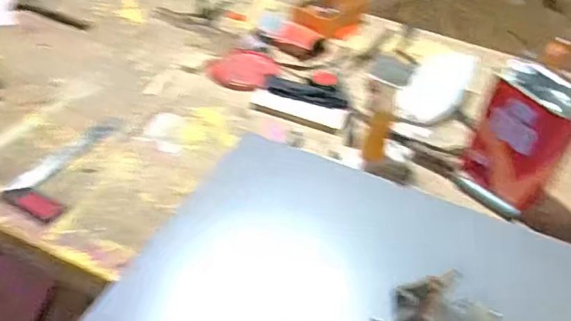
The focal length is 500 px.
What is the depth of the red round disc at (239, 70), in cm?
130.9
